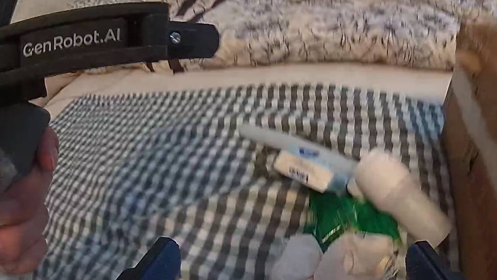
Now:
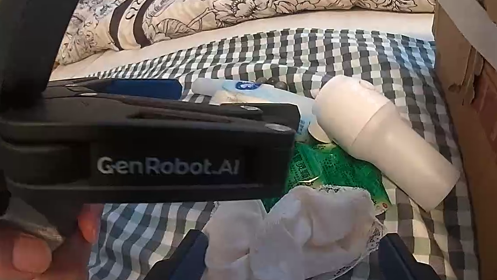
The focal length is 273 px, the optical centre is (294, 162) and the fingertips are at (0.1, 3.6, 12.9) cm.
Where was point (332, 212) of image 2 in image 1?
[366, 251]
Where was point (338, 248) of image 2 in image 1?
[368, 276]
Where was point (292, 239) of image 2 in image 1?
[343, 270]
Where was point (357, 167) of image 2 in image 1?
[380, 216]
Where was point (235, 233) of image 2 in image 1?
[301, 264]
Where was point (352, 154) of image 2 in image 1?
[378, 208]
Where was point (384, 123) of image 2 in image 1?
[405, 190]
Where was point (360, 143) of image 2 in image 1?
[386, 202]
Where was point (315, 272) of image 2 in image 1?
out of view
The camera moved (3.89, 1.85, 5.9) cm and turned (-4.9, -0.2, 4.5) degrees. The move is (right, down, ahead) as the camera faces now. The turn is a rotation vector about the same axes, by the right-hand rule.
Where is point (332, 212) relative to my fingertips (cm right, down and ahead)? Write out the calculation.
Same point in image 1: (366, 251)
Lens distortion: too large to triangulate
Estimated depth ≈ 12.0 cm
Right of the camera = (x - centre x) · depth / focal length = (332 - 294) · 12.0 / 273 = 1.7 cm
Down from the camera = (y - centre y) · depth / focal length = (212 - 162) · 12.0 / 273 = 2.2 cm
Offset = (right, down, depth) - fingertips = (1.7, 2.2, 12.0) - (0.1, 3.6, 12.9) = (1.6, -1.4, -0.9) cm
Would the fingertips close on that exact spot? maybe
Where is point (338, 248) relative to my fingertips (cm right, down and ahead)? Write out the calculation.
Same point in image 1: (368, 276)
Lens distortion: too large to triangulate
Estimated depth ≈ 12.4 cm
Right of the camera ≈ 2.1 cm
Down from the camera ≈ 4.1 cm
Offset = (right, down, depth) - fingertips = (2.1, 4.1, 12.4) - (0.1, 3.6, 12.9) = (2.0, 0.5, -0.5) cm
Would the fingertips close on that exact spot? maybe
